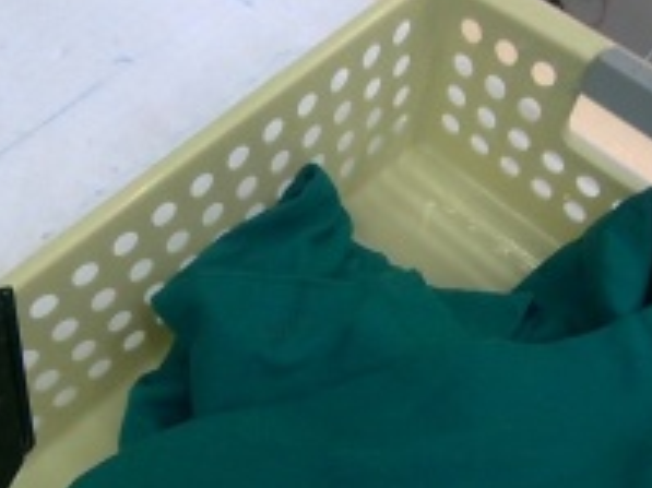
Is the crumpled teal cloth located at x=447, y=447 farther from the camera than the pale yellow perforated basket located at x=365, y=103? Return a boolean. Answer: False
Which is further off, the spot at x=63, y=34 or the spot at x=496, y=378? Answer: spot at x=63, y=34
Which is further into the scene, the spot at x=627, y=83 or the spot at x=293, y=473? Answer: spot at x=627, y=83
